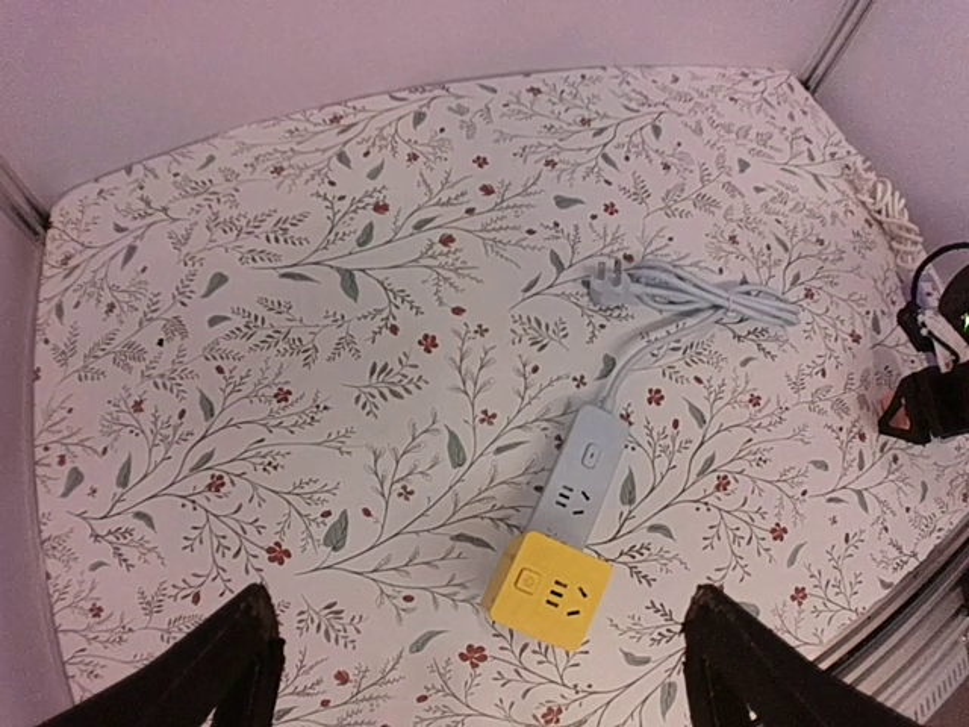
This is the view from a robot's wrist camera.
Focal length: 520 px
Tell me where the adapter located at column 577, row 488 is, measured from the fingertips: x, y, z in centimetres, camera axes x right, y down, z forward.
(7.1, 4.4, 26.8)
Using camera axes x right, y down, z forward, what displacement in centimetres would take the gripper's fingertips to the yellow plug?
(3.9, 8.2, 18.6)
